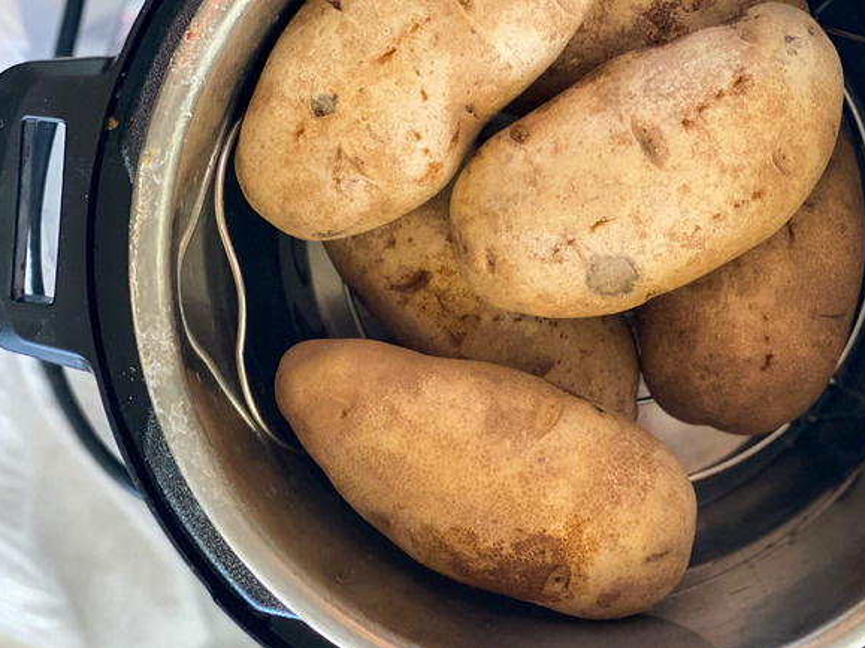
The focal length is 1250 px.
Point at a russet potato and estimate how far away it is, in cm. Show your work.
Pixel: (495, 475)
Edges: (277, 377), (686, 562)
Size in pixels = sqrt((686 - 277)^2 + (562 - 377)^2) = 449 px
True size ≈ 11.2 cm
Depth = focal length * true size / size in pixels = 1250 * 11.2 / 449 = 31.2 cm
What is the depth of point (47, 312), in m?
0.30
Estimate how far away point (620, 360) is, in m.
0.36
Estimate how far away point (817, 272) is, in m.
0.34
